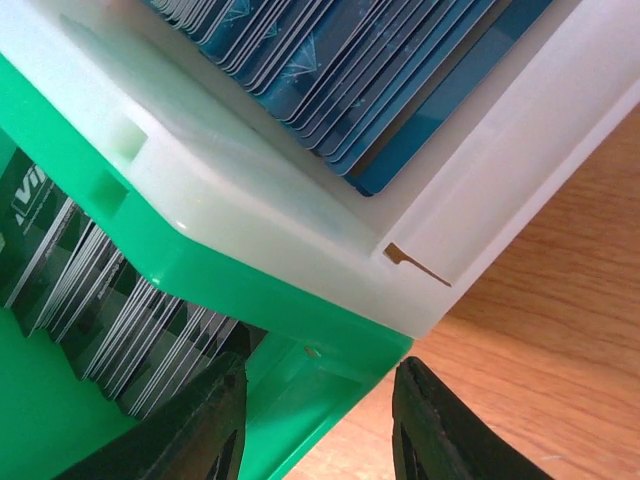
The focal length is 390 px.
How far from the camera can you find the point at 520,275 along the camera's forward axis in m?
0.114

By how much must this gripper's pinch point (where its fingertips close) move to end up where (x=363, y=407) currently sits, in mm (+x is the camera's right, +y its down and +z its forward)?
(13, 24, 34)

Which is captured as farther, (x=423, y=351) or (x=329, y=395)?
(x=423, y=351)

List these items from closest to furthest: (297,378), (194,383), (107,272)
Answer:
(194,383), (297,378), (107,272)

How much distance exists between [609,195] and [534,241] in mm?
23

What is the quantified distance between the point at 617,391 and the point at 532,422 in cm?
2.4

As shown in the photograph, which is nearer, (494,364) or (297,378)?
(297,378)

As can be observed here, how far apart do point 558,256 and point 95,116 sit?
0.387 ft

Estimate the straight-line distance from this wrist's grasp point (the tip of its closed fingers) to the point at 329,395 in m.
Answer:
0.008

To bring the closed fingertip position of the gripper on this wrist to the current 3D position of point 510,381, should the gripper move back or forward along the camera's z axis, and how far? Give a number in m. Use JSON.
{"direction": "forward", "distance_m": 0.020}

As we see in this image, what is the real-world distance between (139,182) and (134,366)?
0.339 ft

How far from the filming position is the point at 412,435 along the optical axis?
0.255 ft

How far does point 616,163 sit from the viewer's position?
106 millimetres

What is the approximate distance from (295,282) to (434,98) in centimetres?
6.4

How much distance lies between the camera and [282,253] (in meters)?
0.068

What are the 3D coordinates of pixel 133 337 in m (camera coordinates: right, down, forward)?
(-0.066, 0.035, 0.139)

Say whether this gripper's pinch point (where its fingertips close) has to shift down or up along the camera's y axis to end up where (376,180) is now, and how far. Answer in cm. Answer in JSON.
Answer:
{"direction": "up", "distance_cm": 4.8}

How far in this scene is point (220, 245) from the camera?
0.062 metres

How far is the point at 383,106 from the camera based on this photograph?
10.3 centimetres

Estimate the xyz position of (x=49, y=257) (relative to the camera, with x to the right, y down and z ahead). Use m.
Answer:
(-0.102, 0.007, 0.146)

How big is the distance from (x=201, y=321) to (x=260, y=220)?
0.078 metres

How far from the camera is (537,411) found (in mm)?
114

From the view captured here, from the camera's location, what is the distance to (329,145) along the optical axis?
0.107 meters

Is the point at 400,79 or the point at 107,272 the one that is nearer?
the point at 400,79

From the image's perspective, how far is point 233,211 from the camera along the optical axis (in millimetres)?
61

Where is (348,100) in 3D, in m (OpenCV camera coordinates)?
(0.008, -0.037, 0.104)

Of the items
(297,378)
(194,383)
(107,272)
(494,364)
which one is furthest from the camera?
(107,272)
